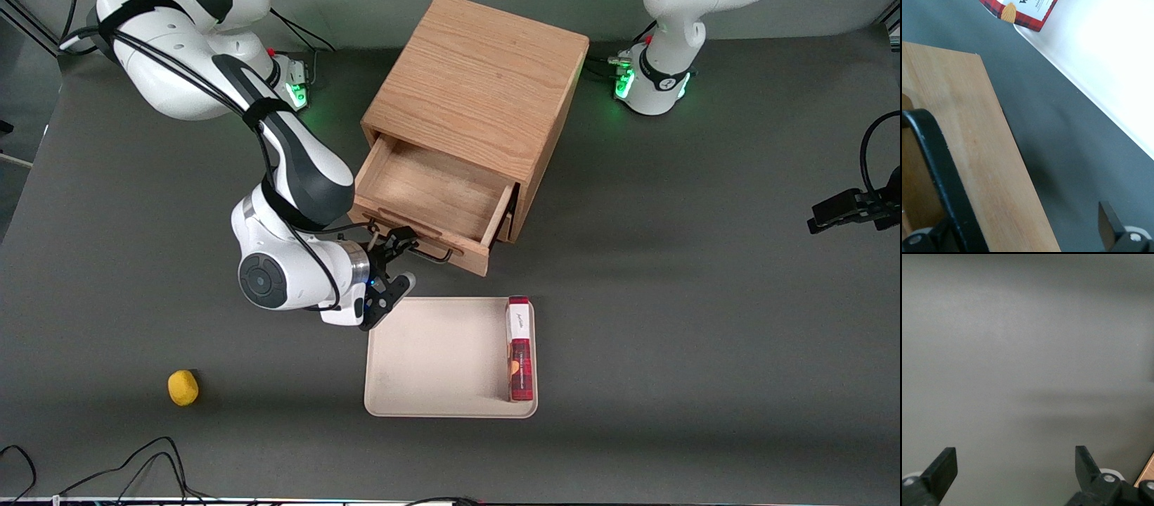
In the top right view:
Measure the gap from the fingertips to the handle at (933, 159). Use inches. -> 3.0
